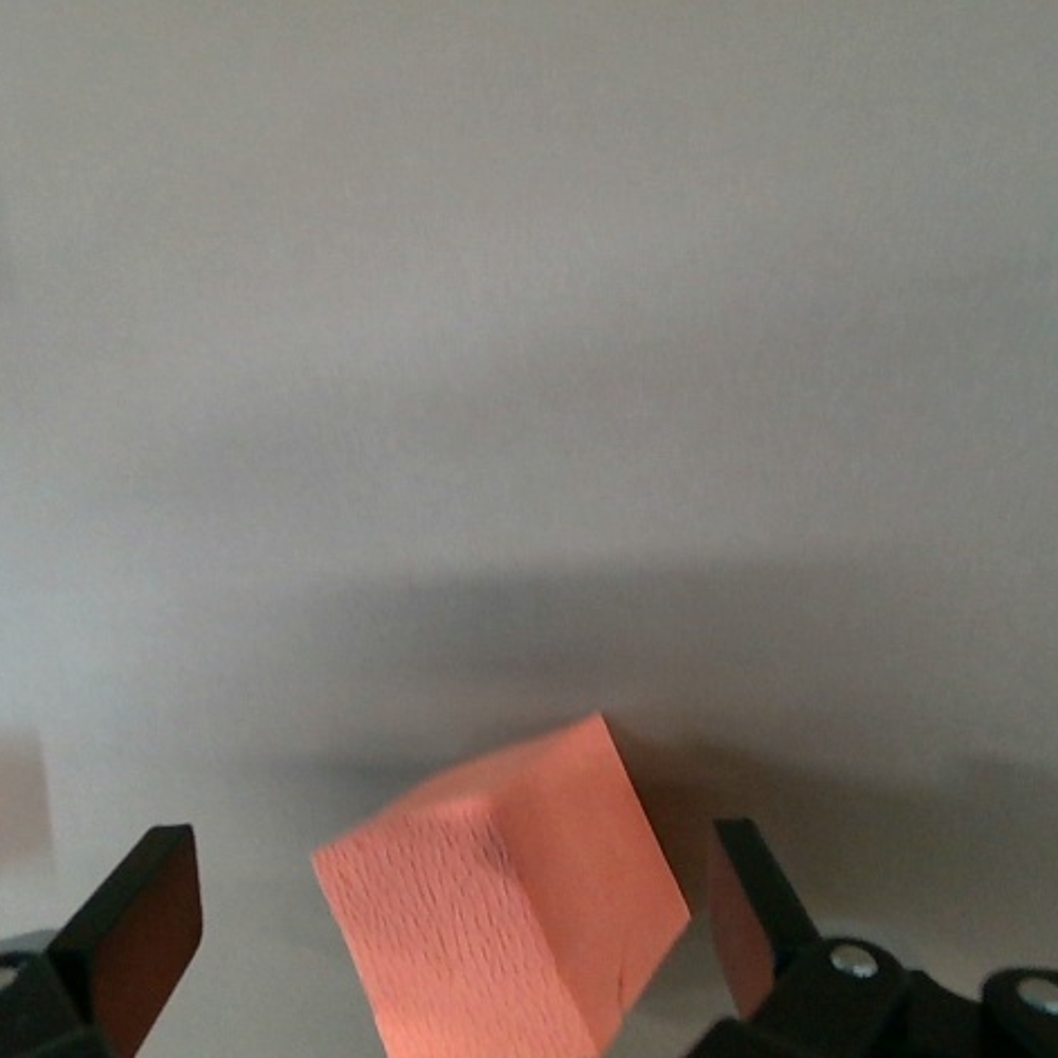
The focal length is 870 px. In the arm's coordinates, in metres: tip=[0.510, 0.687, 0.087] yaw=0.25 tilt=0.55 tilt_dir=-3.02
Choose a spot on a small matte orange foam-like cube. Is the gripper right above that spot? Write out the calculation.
Small matte orange foam-like cube: at (511, 906)
Where the gripper would land: (640, 723)
Gap right in the picture ~ -0.002 m
Gap up in the picture ~ -0.024 m
Picture right, in the arm's axes = (cos(yaw), sin(yaw)) = (cos(0.25), sin(0.25)) = (0.969, 0.247)
Picture up, in the arm's axes = (-sin(yaw), cos(yaw)) = (-0.247, 0.969)
Move = gap right * picture right + gap up * picture up = -0.002 * (0.969, 0.247) + (-0.024) * (-0.247, 0.969) = (0.004, -0.024) m
New position = tip + move = (0.510, 0.687) + (0.004, -0.024) = (0.514, 0.663) m
Length of the move = sqrt(0.004**2 + (-0.024)**2) = 0.024 m
Lined up (within 0.02 m)? 0.024 >= 0.02, so no
